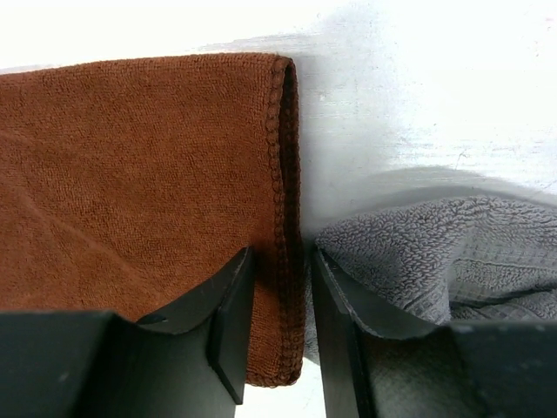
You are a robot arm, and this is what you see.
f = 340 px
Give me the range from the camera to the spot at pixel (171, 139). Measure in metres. 0.138 metres
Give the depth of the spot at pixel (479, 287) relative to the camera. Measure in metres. 0.131 metres
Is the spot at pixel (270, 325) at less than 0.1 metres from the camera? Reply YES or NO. NO
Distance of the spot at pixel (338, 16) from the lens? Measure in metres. 0.111 metres
